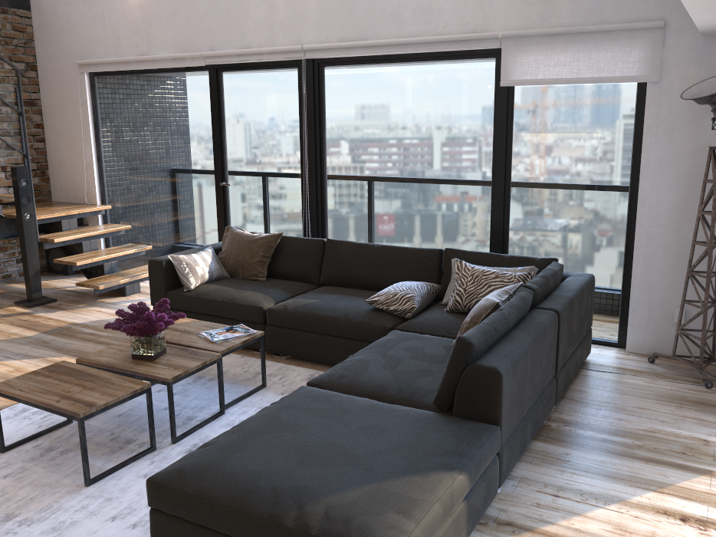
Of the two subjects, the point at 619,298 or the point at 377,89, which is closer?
the point at 619,298

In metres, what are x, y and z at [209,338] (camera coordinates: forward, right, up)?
(3.89, -0.85, -0.40)

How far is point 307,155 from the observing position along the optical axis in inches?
223

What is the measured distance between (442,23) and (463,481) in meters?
3.49

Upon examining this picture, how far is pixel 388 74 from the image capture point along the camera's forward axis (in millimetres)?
5226

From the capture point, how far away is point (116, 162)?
6.83 m

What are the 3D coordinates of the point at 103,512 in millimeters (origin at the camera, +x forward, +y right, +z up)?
(2827, -1052, -1008)

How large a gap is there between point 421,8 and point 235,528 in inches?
154

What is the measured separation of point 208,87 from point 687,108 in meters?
3.92

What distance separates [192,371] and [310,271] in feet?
6.07

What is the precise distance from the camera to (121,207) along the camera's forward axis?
22.7 feet

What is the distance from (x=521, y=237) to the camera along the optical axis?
4.95 m

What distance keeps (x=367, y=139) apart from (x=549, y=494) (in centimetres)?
330

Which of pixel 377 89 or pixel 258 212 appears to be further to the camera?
pixel 258 212

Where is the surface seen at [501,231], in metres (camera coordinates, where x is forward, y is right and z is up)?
(4.98, 1.06, 0.27)

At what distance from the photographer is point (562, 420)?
11.9ft

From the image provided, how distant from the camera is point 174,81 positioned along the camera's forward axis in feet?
20.6

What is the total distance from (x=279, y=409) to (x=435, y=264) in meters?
2.08

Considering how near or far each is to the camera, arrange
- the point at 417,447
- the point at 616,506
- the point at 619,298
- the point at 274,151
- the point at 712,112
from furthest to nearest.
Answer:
the point at 274,151, the point at 619,298, the point at 712,112, the point at 616,506, the point at 417,447

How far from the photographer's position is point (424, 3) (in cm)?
489

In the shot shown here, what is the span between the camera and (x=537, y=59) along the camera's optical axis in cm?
457

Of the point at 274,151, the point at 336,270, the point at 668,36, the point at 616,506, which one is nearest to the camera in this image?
the point at 616,506

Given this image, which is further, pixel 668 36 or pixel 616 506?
pixel 668 36
